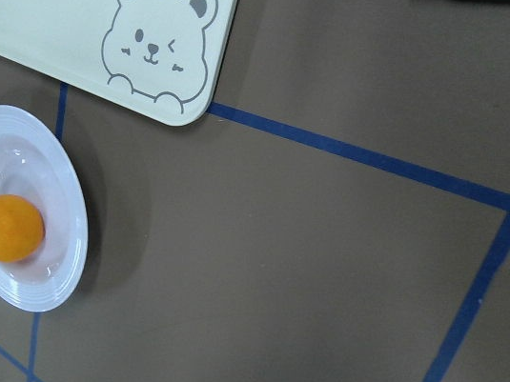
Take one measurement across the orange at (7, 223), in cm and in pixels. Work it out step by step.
Real size ≈ 7.1 cm
Edges: (7, 194), (7, 261)
Size in pixels = 261 - 194 = 67 px
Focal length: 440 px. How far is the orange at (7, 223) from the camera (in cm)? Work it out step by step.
Distance from the camera = focal length * real size / size in pixels = 440 * 7.1 / 67 = 46.6 cm
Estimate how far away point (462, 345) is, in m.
0.289
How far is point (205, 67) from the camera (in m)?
0.349
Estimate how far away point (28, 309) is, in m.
0.478
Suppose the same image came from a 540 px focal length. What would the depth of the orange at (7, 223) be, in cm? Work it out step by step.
Distance from the camera = focal length * real size / size in pixels = 540 * 7.1 / 67 = 57.2 cm
